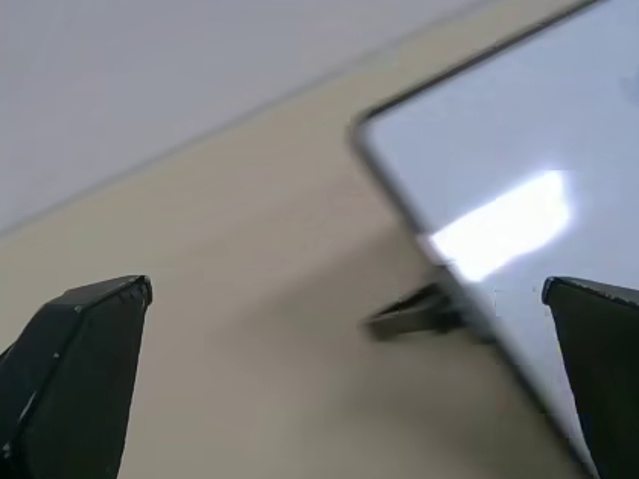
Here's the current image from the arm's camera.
Question: I wonder if the surface at 400,181 is further away from the camera than the surface at 25,350.
Answer: Yep

Question: How far does the surface at 437,81 lie from the point of view of this shot?
Answer: The z-distance from the camera to the surface at 437,81 is 25.3 centimetres.

Question: Tell me how far into the scene the surface at 470,134 sits, measured from the camera.
Answer: The surface at 470,134 appears at a camera distance of 24.3 centimetres.

Question: How far into the scene is the surface at 484,171, counting from the camera?
Answer: The image puts the surface at 484,171 at a depth of 23.7 centimetres.

Question: If you measured from the camera, how much farther would the surface at 303,38 be than the surface at 490,186?
Answer: The distance from the camera to the surface at 303,38 minus the distance to the surface at 490,186 comes out to 28.7 centimetres.

Question: In the actual world, the surface at 437,81 is how far from the surface at 470,134?
Answer: Taking depth into account, the surface at 437,81 and the surface at 470,134 are 2.8 centimetres apart.

